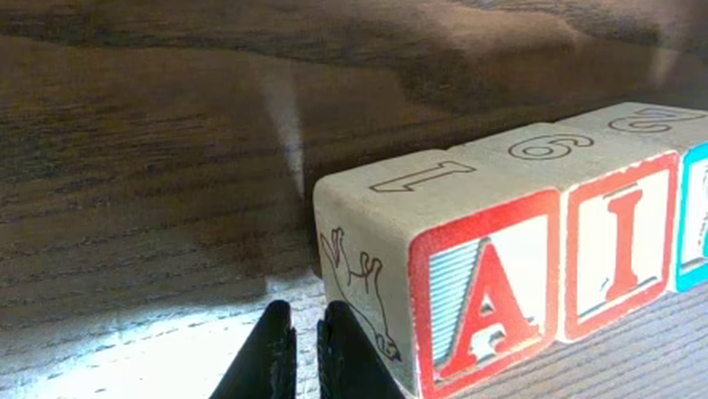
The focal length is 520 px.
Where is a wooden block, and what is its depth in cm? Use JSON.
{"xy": [436, 232], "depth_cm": 7.4}
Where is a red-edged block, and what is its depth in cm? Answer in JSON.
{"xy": [503, 332], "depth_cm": 8.2}
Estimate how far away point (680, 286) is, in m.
0.10
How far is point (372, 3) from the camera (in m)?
0.10
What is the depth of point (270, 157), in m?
0.10
